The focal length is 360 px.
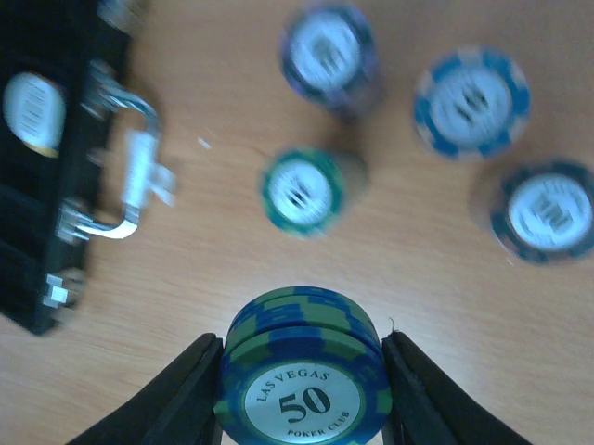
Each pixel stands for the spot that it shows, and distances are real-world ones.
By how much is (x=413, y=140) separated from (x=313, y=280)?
10.6 centimetres

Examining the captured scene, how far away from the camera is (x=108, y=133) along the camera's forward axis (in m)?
0.263

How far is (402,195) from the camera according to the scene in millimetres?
213

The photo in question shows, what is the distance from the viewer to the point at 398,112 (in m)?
0.207

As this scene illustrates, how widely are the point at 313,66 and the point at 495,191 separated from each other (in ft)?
0.291

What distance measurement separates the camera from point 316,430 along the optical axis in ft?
0.258

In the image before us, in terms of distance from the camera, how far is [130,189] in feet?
0.844

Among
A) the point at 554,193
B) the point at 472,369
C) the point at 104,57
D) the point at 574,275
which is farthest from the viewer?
the point at 104,57

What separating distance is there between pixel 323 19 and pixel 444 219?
4.92 inches

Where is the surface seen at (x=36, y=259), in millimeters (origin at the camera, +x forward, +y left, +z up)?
(279, 202, -29)

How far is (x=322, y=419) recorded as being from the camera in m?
0.079

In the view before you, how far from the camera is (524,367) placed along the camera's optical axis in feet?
0.673

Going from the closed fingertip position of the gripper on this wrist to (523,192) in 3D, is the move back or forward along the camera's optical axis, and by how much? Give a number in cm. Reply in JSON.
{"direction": "forward", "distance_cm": 3.8}

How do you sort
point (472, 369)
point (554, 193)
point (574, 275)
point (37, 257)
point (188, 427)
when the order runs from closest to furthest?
point (188, 427)
point (554, 193)
point (574, 275)
point (472, 369)
point (37, 257)

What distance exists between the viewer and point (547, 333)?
19.9 centimetres

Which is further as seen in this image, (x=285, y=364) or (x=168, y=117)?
(x=168, y=117)

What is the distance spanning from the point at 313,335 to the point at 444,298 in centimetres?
16.3

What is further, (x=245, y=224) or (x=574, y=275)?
(x=245, y=224)

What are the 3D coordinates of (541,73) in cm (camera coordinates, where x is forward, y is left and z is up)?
(18.3, -12.4, 7.6)

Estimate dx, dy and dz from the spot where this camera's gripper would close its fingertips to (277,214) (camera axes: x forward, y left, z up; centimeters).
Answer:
(7.1, 1.0, 3.7)

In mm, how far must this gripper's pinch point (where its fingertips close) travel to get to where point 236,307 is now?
171

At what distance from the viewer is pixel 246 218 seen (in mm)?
246

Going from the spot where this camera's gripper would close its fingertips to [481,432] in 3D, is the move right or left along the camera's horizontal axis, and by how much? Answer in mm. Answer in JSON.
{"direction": "right", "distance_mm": 27}

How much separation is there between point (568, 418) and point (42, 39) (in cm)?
41.9

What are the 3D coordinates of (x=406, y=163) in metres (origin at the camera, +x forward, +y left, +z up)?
(0.210, -0.063, 0.034)

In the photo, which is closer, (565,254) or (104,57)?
(565,254)
